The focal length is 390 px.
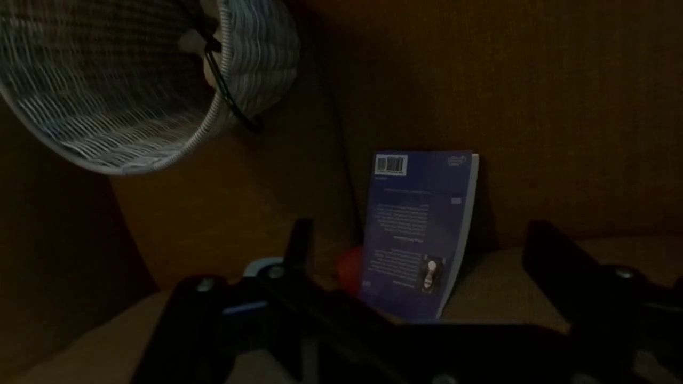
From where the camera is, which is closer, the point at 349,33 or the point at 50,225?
the point at 349,33

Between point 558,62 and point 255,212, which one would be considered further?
point 255,212

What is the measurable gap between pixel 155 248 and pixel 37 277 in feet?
0.673

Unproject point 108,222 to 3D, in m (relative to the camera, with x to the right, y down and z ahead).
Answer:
(-0.518, 0.064, 0.864)

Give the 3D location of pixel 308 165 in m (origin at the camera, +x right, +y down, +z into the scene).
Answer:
(-0.057, -0.047, 0.642)

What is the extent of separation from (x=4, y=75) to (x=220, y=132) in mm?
236

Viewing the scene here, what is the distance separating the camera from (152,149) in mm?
460

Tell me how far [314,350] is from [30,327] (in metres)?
0.848

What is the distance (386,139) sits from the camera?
22.99 inches

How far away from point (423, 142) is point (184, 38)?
15.77 inches

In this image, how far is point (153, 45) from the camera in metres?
0.580

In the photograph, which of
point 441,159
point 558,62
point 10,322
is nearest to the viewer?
point 558,62

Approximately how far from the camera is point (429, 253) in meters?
0.523

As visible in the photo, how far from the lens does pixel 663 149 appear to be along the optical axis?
17.85 inches

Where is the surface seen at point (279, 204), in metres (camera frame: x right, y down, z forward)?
(-0.111, 0.019, 0.682)

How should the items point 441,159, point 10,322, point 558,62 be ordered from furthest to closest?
point 10,322 → point 441,159 → point 558,62

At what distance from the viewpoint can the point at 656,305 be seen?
0.357 ft

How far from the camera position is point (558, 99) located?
0.479 meters

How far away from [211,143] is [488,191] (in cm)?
47.1

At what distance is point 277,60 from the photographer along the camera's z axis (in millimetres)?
481

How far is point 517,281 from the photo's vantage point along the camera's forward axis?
0.482 metres

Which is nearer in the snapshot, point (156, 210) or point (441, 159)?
point (441, 159)

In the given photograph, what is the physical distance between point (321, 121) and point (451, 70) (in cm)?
20.7
